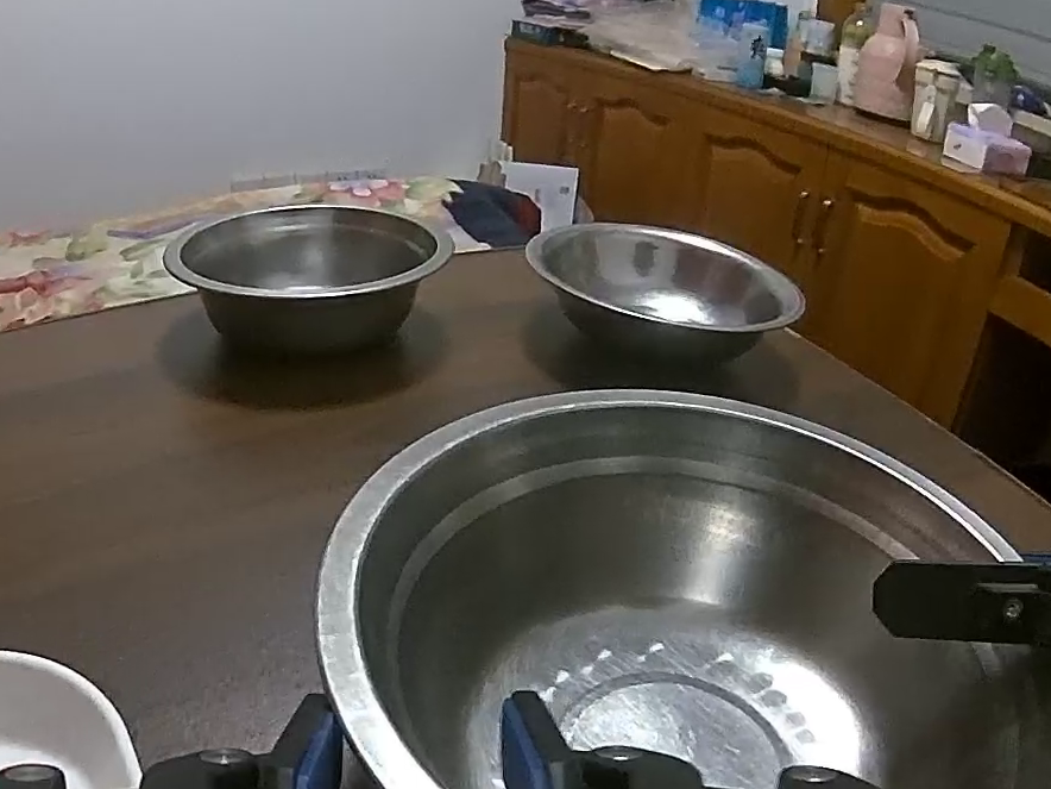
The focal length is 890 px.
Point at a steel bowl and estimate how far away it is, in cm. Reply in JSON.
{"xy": [304, 267], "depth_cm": 42.7}
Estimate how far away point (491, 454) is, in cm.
21.5
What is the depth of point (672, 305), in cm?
43.2
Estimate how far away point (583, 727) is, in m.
0.203
